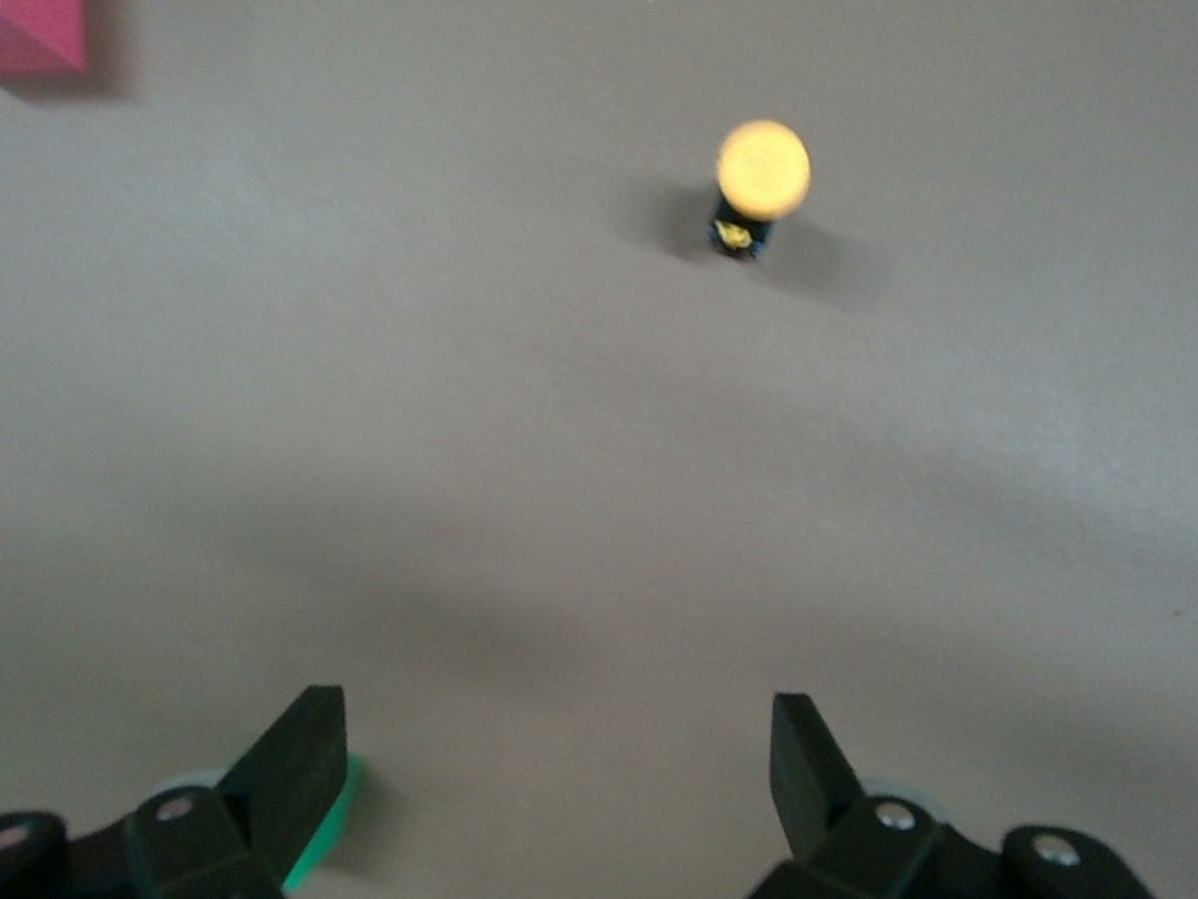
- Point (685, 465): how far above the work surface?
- 0 cm
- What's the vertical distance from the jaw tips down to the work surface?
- 22 cm
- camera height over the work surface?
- 39 cm
